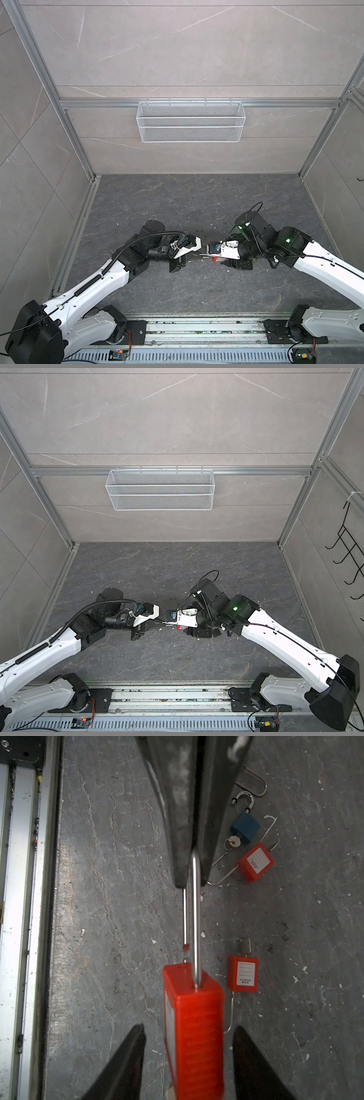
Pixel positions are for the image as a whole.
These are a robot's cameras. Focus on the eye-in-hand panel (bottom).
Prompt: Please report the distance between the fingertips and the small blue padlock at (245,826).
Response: 0.304 metres

